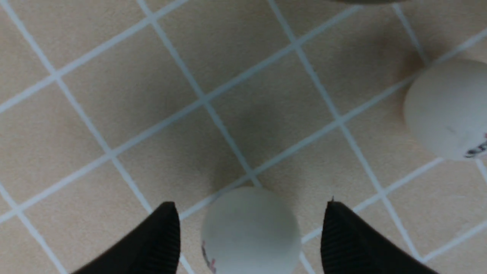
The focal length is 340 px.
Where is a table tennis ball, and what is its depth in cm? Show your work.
Location: (251, 239)
Opposite edges: (201, 230), (298, 230)
Size in pixels = 298 - 201 = 97 px
Physical size ≈ 3.7 cm
Distance from the camera = focal length * physical size / size in pixels = 340 * 3.7 / 97 = 13.0 cm
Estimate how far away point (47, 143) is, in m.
0.149
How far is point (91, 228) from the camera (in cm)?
15.5
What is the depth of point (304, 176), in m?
0.159
